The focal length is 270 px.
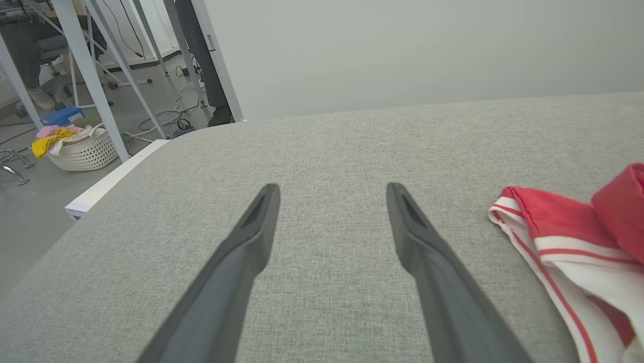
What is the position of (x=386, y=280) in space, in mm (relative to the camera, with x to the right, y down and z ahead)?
(44, 67, 184)

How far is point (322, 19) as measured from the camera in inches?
21.31

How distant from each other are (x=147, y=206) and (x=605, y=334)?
15.36 inches

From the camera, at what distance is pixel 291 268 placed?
20.4cm

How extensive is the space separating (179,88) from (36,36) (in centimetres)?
117.7

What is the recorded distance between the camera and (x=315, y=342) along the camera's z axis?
0.540 ft

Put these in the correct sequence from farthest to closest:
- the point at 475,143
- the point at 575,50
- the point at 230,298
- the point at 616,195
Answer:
the point at 575,50 > the point at 475,143 > the point at 616,195 > the point at 230,298

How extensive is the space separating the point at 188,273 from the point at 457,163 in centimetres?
26.0

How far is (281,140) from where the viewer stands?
1.175 ft

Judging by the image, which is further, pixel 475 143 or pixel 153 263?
pixel 475 143

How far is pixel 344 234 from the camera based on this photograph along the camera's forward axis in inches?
8.55

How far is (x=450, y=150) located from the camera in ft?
0.91

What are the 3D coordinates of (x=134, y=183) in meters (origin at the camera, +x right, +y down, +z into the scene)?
(-0.249, 0.002, 0.352)

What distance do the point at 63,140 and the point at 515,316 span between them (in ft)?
5.00

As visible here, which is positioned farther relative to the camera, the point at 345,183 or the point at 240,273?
the point at 345,183

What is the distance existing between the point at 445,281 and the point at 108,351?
0.23 m

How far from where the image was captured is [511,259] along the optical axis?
18.0cm

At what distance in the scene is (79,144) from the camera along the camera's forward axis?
1.09 m

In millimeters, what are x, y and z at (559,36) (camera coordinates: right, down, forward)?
(469, -285, 500)

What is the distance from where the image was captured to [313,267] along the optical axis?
7.92 inches

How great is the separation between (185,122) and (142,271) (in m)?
1.38

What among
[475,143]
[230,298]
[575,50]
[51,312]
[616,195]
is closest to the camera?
[230,298]

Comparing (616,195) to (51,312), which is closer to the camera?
(616,195)
